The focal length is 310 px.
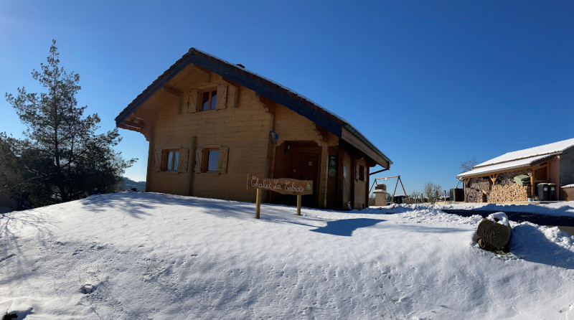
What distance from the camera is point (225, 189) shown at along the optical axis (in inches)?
432

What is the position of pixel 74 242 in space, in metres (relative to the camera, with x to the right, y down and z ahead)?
(-3.55, 1.38, 5.25)

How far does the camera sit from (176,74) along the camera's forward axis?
11.7 m

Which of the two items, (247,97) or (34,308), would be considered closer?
(34,308)

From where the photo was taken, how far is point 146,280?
3.74m

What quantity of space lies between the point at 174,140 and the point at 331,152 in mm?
6492

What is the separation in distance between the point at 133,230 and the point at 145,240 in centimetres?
80

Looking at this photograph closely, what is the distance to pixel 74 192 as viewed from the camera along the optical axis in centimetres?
1655

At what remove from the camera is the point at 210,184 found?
1137cm

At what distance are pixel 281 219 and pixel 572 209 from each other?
10.7m

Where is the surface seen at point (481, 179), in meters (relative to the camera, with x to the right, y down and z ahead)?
(13.81, 1.40, 22.31)

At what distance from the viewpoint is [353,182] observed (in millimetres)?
12672

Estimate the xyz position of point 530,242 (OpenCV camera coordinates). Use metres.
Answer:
(3.28, 1.11, 4.23)

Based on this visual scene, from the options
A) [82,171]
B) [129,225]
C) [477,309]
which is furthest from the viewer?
[82,171]

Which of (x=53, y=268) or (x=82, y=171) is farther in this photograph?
(x=82, y=171)

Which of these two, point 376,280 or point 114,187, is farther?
point 114,187

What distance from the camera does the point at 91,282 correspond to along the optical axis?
384 cm

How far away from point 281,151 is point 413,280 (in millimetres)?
7502

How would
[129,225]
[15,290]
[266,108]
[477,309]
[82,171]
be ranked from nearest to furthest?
[477,309] < [15,290] < [129,225] < [266,108] < [82,171]

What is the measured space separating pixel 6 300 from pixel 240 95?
28.5 feet

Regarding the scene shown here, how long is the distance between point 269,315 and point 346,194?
9023 millimetres

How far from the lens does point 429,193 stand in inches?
1057

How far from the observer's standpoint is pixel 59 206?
29.1ft
